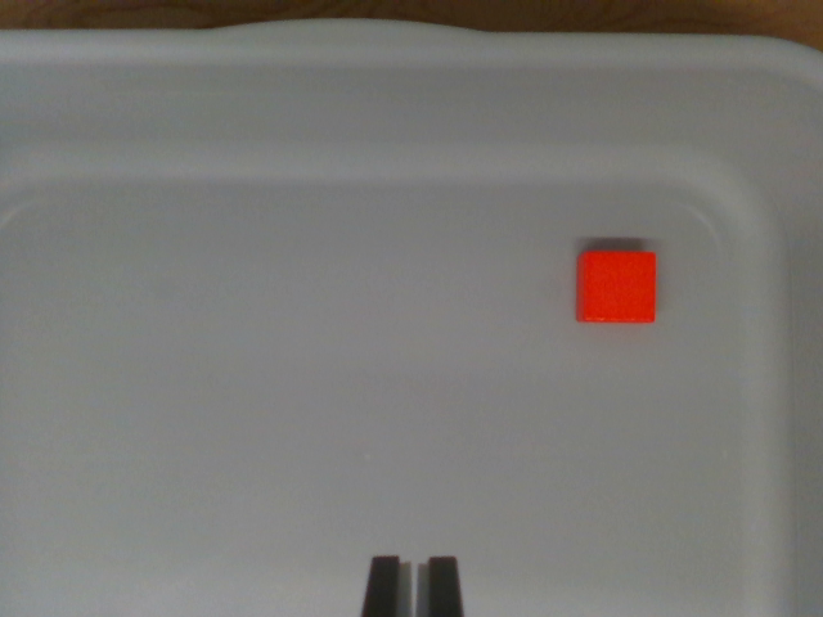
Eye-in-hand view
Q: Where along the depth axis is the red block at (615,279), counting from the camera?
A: 0.492m
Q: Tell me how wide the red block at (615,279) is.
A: 0.047m
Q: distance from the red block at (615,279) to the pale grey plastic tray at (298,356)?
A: 0.206m
